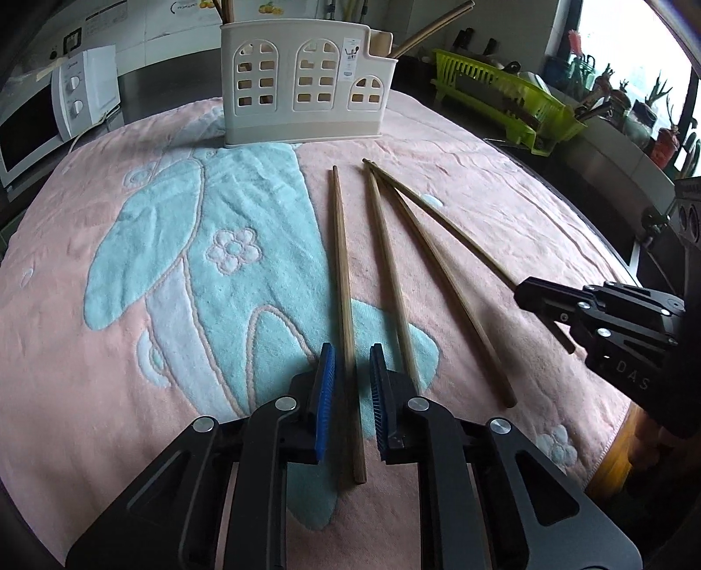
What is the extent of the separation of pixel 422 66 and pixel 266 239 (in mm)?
1066

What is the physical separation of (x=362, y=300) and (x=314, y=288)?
0.028 meters

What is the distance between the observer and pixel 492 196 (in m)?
0.263

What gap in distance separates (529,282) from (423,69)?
105.8 cm

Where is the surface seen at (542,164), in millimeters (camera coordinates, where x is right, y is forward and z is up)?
(479, 511, 302)

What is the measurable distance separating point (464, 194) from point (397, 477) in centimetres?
25.4

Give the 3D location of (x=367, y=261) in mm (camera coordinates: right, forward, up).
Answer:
(9, 172, 14)

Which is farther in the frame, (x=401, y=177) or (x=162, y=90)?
(x=162, y=90)

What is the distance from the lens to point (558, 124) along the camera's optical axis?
19.16 inches

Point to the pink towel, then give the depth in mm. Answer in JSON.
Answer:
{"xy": [481, 211], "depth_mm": 236}

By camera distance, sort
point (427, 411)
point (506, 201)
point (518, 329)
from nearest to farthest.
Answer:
point (427, 411), point (518, 329), point (506, 201)

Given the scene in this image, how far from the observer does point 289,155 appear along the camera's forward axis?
243mm

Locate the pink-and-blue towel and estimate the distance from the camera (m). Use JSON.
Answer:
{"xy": [503, 228], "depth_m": 0.224}

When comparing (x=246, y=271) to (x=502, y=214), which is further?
(x=502, y=214)

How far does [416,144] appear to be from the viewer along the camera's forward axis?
0.307 metres

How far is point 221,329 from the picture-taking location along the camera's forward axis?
0.420 feet

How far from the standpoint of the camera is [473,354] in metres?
0.141

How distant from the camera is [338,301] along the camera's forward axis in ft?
0.490

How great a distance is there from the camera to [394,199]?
0.720 ft
